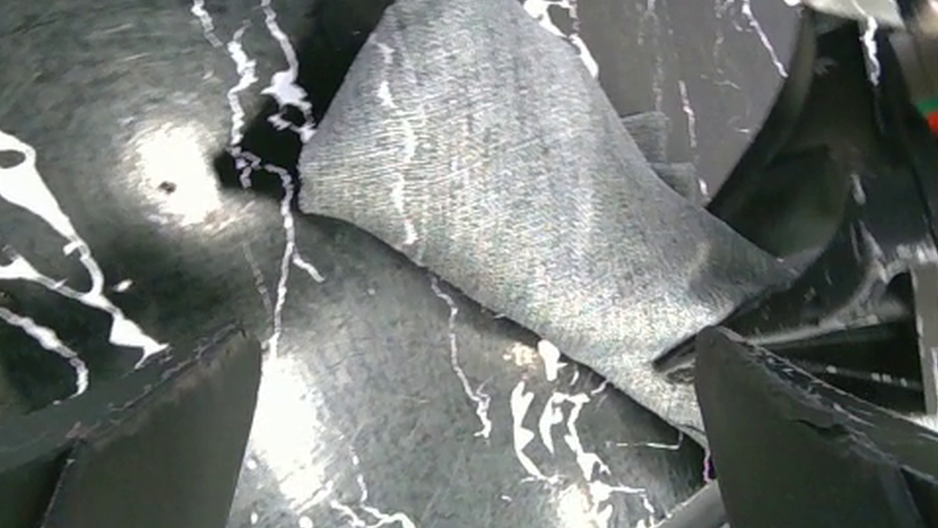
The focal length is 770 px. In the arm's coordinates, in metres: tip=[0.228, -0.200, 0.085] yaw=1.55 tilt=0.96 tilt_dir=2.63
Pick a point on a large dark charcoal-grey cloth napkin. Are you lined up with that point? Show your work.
Large dark charcoal-grey cloth napkin: pixel (469, 144)
Where the gripper would land, going straight down: (329, 298)
Error right in the picture ≈ 0.020 m
Error up in the picture ≈ 0.041 m
Picture right, in the arm's axes = (cos(yaw), sin(yaw)) = (cos(1.55), sin(1.55)) = (0.021, 1.000)
Picture up, in the arm's axes = (-sin(yaw), cos(yaw)) = (-1.000, 0.021)
Move = error right · picture right + error up · picture up = 0.020 · (0.021, 1.000) + 0.041 · (-1.000, 0.021) = (-0.041, 0.021) m
Target = tip + move = (0.228, -0.200) + (-0.041, 0.021) = (0.187, -0.179) m
Length of the move = √((-0.041)² + 0.021²) = 0.046 m
Lined up (within 0.02 m)? 0.046 ≥ 0.02, so no
